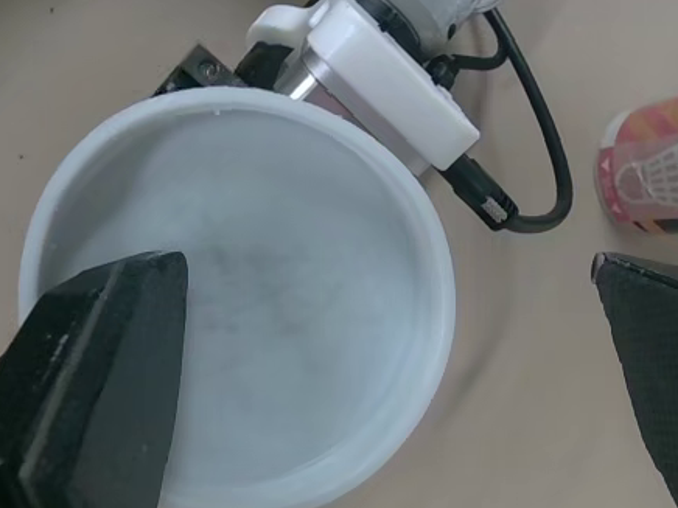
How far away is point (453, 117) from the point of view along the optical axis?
136mm

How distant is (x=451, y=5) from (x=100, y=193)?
0.493ft

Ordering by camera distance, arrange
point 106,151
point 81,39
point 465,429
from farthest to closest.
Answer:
point 465,429
point 81,39
point 106,151

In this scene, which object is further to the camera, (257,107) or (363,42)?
(363,42)

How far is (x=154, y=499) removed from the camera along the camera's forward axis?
82 mm

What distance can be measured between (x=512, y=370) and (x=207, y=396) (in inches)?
8.35

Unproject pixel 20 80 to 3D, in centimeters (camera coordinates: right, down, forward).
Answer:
(-11.1, -6.1, 20.8)

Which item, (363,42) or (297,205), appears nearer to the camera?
(297,205)

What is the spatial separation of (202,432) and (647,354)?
0.07 meters

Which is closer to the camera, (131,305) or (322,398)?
(131,305)

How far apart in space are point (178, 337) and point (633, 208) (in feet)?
0.86

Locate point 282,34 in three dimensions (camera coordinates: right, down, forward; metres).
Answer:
(-0.018, -0.068, 0.185)

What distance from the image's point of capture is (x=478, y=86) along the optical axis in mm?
280

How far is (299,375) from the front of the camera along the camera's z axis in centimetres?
10.3

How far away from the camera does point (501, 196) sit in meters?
0.17

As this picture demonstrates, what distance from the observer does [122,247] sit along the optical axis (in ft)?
0.32

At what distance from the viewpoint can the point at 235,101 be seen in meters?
0.09

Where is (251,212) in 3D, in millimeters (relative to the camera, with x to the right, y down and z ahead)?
(-14, -7, 99)

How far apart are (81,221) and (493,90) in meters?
0.23

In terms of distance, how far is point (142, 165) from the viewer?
9.1cm

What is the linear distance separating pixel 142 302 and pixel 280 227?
0.03m

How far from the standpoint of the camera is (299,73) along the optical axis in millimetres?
137

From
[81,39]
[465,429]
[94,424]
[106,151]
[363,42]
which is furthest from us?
[465,429]
